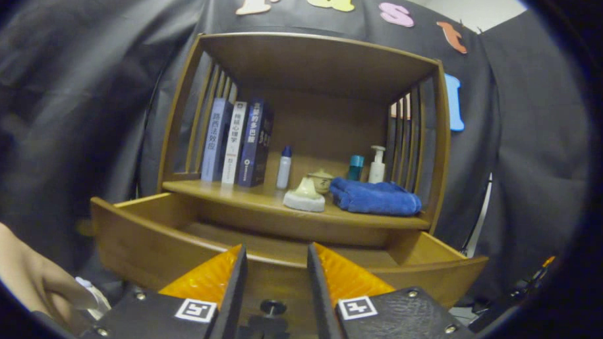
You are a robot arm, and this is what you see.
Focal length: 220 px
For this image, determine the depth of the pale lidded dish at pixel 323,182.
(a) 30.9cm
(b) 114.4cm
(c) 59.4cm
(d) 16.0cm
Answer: c
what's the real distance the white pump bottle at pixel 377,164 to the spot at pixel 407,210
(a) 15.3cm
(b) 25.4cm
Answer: b
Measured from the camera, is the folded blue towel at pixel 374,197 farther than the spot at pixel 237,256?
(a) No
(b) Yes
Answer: b
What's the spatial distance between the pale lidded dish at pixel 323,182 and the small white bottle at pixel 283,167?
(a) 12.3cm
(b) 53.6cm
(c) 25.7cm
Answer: a
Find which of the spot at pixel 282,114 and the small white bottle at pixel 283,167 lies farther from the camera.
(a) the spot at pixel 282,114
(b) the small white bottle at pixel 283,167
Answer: a
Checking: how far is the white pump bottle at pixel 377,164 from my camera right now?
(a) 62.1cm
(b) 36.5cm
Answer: a
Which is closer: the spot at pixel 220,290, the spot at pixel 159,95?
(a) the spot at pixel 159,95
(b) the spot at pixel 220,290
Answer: b
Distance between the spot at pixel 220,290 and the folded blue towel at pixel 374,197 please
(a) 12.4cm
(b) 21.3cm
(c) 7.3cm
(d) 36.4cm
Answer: d
